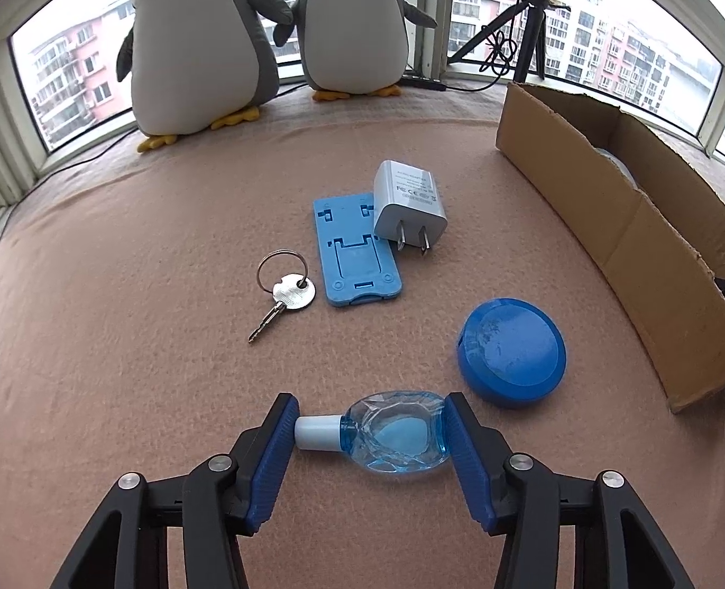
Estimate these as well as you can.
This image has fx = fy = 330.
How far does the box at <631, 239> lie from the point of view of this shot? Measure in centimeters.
The box at <631, 239> has a depth from the camera of 12.7 centimeters.

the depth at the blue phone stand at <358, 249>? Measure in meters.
From the viewpoint of this photo, the blue phone stand at <358, 249> is 0.163 meters away.

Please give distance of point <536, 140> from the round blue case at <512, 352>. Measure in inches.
The 3D distance between point <536, 140> and the round blue case at <512, 352> comes to 6.4 inches.

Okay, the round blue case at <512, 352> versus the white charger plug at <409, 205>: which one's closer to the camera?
Of the white charger plug at <409, 205> and the round blue case at <512, 352>, the one nearer the lens is the round blue case.

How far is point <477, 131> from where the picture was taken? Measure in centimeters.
From where the picture was taken, point <477, 131> is about 26.4 centimeters away.

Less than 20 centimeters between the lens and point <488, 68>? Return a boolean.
False

